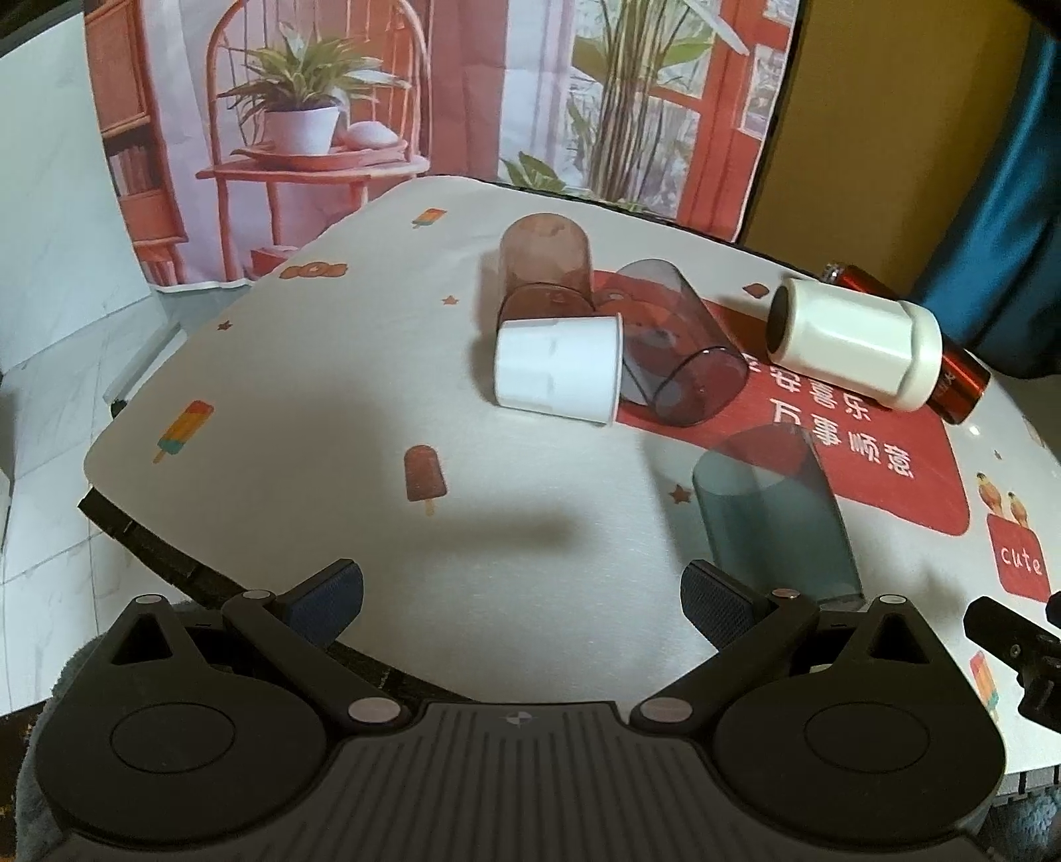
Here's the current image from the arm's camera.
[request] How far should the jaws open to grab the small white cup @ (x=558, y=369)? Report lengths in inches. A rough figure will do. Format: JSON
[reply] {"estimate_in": 3}
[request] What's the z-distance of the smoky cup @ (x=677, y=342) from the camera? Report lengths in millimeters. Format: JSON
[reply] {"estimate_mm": 263}
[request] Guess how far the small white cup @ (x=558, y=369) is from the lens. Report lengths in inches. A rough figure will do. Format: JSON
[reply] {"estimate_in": 10}
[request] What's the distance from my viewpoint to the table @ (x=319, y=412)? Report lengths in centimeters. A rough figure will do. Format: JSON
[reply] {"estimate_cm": 28}
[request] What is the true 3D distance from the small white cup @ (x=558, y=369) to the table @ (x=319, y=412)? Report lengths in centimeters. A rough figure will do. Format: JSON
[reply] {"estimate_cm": 14}
